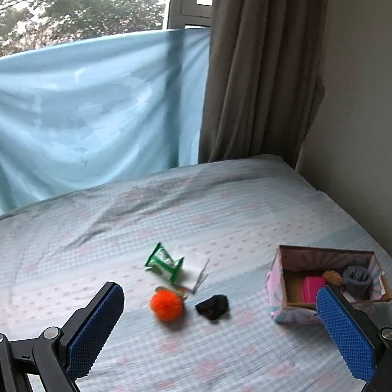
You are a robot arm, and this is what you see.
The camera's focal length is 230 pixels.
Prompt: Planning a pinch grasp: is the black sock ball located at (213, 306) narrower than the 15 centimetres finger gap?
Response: Yes

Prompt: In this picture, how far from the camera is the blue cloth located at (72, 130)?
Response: About 72.6 centimetres.

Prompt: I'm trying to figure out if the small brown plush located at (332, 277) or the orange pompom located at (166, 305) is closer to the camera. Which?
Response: The orange pompom is nearer the lens.

